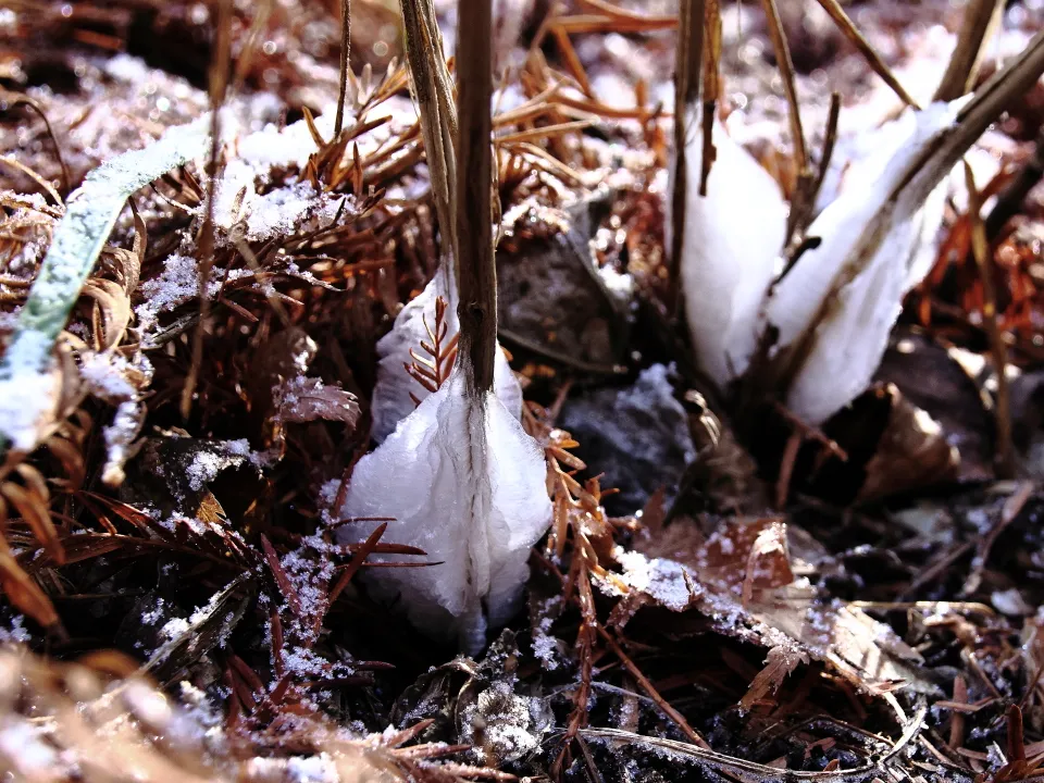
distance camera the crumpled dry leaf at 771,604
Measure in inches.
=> 7.2 inches
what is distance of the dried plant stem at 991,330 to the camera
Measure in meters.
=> 0.238 meters
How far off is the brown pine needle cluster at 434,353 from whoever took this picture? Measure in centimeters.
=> 16.9 centimeters
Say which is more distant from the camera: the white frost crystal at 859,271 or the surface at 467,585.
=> the white frost crystal at 859,271
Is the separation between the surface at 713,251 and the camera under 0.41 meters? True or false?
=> true
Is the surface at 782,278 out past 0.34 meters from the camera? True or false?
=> false
